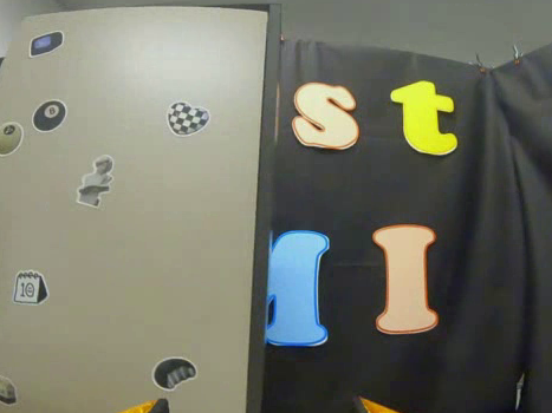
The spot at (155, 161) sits 16.5 in from the camera.
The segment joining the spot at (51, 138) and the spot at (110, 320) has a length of 11.0 in.
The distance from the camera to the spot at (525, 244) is 38.3 in.
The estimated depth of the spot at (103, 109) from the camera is 17.1 in.
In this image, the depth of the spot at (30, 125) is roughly 17.2 in.
